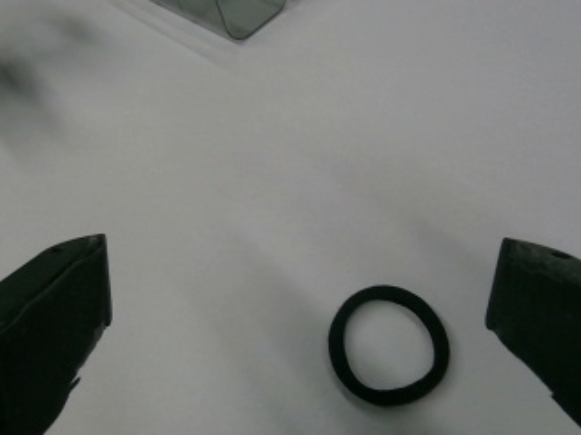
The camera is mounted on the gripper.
distance from camera to the white tabletop at 345,153: 21.7 cm
distance camera to the spot at 29,209: 24.3 cm
the spot at 545,84 depth value: 21.5 cm
